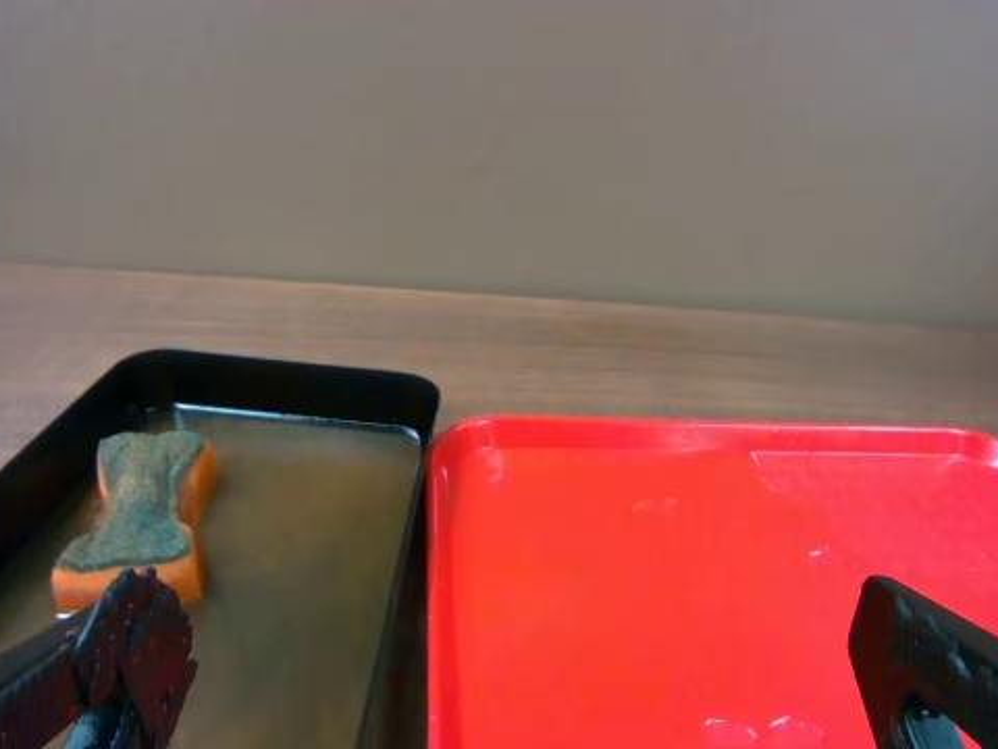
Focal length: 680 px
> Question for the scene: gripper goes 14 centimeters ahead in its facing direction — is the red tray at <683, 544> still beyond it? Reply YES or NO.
YES
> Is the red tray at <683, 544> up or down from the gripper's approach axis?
down
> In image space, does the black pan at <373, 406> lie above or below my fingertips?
above
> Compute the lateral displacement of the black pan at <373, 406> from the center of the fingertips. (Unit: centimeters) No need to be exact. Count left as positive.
9
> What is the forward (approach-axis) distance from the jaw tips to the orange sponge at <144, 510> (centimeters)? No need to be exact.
17
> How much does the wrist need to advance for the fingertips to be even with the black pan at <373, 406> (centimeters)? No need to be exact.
29
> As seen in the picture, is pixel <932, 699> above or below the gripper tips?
below
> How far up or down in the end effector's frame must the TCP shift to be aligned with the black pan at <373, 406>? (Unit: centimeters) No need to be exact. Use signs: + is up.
-12
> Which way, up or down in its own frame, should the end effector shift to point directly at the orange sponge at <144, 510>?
down
